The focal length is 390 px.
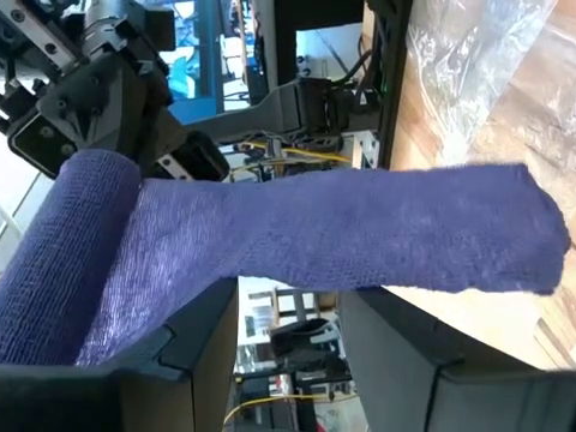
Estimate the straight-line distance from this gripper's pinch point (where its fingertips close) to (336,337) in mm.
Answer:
3630

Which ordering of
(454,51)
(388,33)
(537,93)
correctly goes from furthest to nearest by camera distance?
(388,33) > (454,51) > (537,93)

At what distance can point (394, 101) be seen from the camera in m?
0.538

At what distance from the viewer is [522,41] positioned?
0.965 ft

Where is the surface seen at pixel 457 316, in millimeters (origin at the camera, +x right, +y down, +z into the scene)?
(191, 114, 454)

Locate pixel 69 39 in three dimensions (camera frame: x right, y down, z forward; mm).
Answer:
(-123, -99, 208)

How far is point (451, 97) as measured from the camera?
398mm

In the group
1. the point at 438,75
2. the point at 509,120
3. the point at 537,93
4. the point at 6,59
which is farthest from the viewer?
the point at 438,75

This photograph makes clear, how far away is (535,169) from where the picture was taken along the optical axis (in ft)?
0.989

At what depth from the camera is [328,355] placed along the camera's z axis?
3.285 metres

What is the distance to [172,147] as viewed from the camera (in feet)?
0.789

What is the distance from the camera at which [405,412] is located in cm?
7.1

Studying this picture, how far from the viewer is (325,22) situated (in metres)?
0.862

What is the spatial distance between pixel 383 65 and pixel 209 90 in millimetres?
643

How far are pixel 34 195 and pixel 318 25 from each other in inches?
137.05

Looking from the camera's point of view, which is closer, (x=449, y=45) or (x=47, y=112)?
(x=47, y=112)

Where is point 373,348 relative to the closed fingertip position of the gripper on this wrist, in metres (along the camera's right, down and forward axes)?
(0.017, 0.008, -0.027)

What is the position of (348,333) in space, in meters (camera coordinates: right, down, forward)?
(0.015, 0.029, 0.098)

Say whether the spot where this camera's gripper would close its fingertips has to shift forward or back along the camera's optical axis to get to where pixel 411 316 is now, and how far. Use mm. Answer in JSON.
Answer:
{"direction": "back", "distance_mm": 34}

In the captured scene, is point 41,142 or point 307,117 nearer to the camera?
point 41,142

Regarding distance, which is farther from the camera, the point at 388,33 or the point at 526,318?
the point at 388,33

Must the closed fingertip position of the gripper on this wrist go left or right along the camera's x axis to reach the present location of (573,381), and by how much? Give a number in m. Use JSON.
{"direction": "right", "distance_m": 0.026}

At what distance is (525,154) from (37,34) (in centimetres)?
33.7

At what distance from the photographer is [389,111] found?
0.546m

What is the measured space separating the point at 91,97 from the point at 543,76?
0.970ft

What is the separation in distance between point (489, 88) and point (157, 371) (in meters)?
0.365

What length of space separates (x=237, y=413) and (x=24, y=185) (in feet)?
8.797
